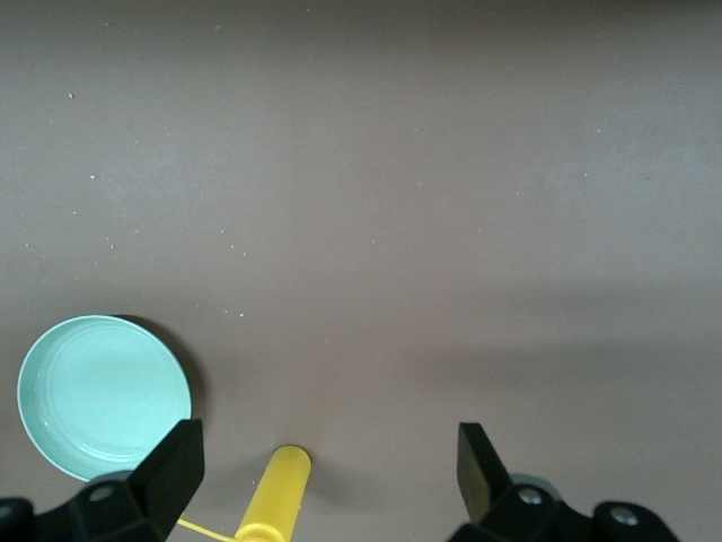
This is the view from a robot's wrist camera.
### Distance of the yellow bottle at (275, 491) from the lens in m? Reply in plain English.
In this image, the depth of the yellow bottle at (275, 491) is roughly 0.42 metres.

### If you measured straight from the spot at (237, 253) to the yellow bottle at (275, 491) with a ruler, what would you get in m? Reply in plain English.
The estimated distance from the yellow bottle at (275, 491) to the spot at (237, 253) is 0.25 metres.

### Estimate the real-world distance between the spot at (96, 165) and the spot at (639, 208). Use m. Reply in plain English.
In the real scene, the spot at (96, 165) and the spot at (639, 208) are separated by 0.59 metres, point to point.

